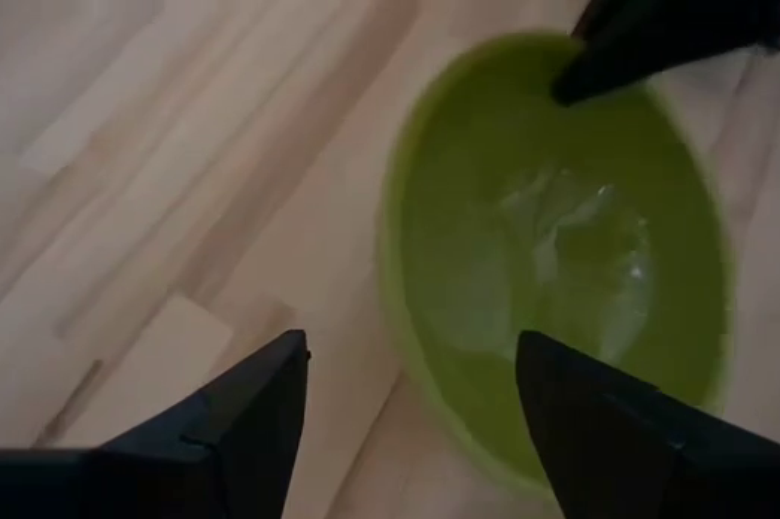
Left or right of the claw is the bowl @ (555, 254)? To center on the bowl @ (555, 254), the arm must translate right.
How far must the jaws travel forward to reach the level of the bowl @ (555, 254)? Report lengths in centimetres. Along the gripper's pointing direction, the bowl @ (555, 254) lies ahead of the fingertips by 12.9 centimetres.
